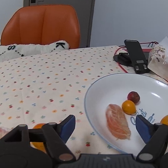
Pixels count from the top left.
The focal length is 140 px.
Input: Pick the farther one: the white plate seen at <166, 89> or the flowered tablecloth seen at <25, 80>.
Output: flowered tablecloth
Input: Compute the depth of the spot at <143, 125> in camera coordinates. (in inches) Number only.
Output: 4.5
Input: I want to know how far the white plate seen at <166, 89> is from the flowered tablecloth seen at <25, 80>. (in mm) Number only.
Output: 333
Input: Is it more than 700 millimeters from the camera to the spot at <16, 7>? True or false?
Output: true
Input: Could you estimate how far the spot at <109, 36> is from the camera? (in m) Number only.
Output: 1.391
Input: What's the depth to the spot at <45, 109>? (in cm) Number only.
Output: 24.6
